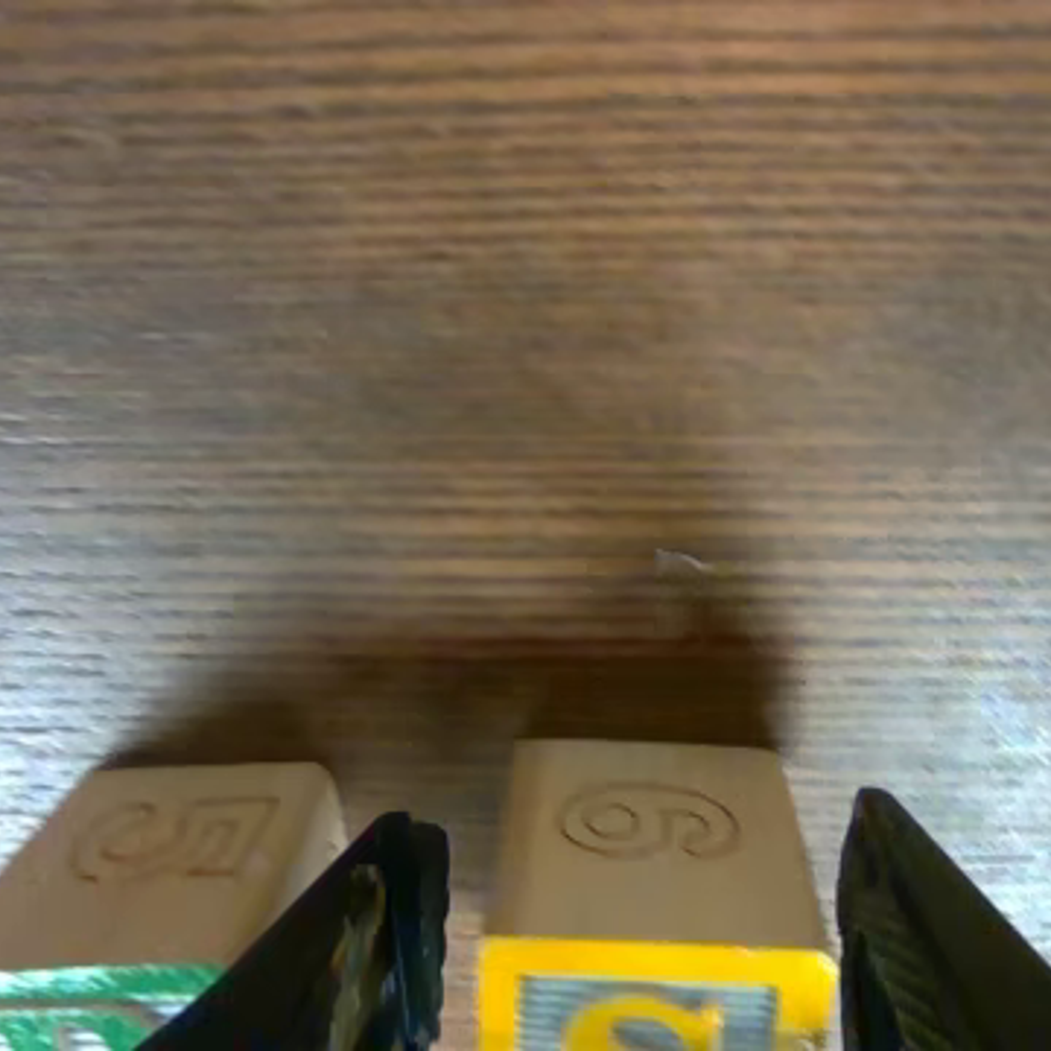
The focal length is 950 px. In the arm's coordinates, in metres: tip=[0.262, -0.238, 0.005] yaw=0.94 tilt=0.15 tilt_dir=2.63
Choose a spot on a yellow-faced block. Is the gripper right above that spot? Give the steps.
Yellow-faced block: at (646, 874)
Going straight down, the gripper lands at: (598, 862)
Error right in the picture ≈ 0.005 m
Error up in the picture ≈ 0.007 m
Picture right, in the arm's axes = (cos(yaw), sin(yaw)) = (cos(0.94), sin(0.94)) = (0.590, 0.808)
Picture up, in the arm's axes = (-sin(yaw), cos(yaw)) = (-0.808, 0.590)
Move = error right * picture right + error up * picture up = 0.005 * (0.590, 0.808) + 0.007 * (-0.808, 0.590) = (-0.003, 0.008) m
New position = tip + move = (0.262, -0.238) + (-0.003, 0.008) = (0.259, -0.230) m
Length of the move = sqrt((-0.003)^2 + 0.008^2) = 0.009 m
Lined up (within 0.02 m)? 0.009 < 0.02, so yes
